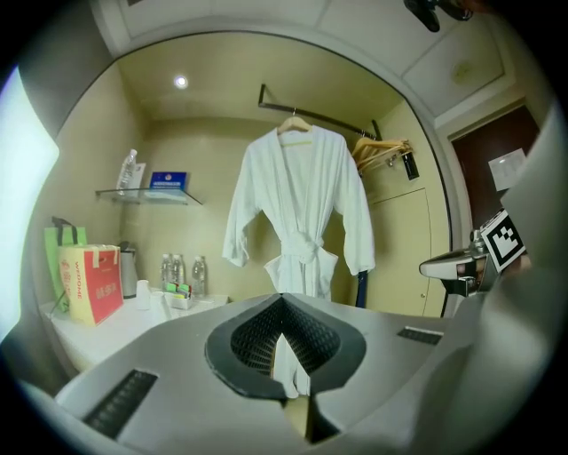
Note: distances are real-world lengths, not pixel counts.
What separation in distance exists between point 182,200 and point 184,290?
0.431 meters

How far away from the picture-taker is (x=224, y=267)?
26.26 inches

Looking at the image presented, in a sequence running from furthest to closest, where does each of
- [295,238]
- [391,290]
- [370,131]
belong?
[370,131], [391,290], [295,238]

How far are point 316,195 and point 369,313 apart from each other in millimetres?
474

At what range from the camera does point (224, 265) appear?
0.668 meters

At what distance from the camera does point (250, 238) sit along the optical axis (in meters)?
0.717

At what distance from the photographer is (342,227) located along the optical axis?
86.7 cm

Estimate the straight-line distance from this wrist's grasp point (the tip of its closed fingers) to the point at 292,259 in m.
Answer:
0.363

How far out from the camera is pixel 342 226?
0.868 meters

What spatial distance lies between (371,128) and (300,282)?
1.121 m

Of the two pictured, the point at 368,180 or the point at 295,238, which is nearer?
the point at 295,238

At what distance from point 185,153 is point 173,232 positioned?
0.494 m

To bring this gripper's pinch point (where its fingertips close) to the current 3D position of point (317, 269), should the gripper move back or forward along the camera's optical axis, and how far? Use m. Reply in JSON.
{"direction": "forward", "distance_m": 0.333}

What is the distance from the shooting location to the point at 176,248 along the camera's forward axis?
24.09 inches

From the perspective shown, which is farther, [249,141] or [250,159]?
[249,141]

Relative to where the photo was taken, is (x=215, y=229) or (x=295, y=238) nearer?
(x=295, y=238)

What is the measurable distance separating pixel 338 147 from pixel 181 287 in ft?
2.937

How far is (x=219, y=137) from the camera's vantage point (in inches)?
28.78

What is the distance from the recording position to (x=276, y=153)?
53.7cm

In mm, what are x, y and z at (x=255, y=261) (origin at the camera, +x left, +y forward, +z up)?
(154, 709, -194)

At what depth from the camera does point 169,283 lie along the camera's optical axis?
460 millimetres

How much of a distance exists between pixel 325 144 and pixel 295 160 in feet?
0.475

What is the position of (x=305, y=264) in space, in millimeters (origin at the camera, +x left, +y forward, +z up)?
(-78, 455, -134)

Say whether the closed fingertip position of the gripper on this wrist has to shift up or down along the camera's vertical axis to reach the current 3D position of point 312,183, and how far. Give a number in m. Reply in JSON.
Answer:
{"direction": "up", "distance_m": 0.222}

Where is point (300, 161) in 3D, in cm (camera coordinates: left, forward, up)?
(-7.3, 54.3, 28.0)

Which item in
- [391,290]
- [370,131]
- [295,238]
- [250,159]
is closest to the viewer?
[295,238]

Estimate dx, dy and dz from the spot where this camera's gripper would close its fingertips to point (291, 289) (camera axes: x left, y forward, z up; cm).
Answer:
(-2.1, 34.1, -17.1)
